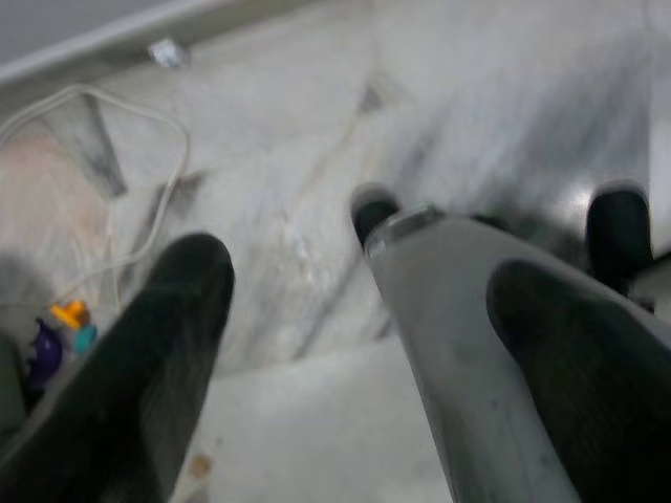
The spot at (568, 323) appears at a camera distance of 7.2 cm.
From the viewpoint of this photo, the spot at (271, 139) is 60.8 cm away.
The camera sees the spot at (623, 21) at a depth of 54.4 cm.
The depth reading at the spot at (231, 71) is 60.6 cm.
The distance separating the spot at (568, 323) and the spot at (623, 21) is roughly 65.2 cm.
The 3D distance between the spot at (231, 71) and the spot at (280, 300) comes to 33.7 cm.
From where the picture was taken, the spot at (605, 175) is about 55.6 cm away.
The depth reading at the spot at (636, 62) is 54.5 cm.
